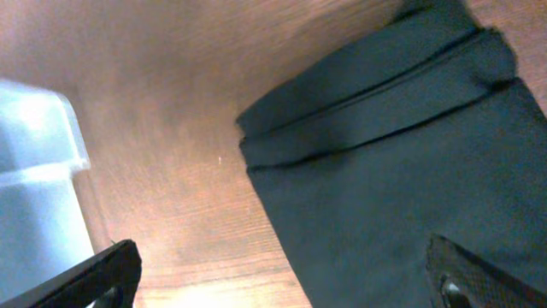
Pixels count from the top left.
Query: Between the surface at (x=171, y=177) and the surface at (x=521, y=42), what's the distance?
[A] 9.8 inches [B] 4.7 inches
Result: A
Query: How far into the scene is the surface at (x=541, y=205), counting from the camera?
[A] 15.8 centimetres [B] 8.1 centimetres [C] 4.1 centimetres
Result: A
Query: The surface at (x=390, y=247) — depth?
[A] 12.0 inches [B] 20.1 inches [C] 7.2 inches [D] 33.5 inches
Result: C
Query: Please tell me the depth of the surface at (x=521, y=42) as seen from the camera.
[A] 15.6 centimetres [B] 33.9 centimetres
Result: A
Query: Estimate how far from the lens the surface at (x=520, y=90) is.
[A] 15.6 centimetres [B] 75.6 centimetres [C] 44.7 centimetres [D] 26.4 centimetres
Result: A
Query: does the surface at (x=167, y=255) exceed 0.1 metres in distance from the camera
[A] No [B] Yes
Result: B
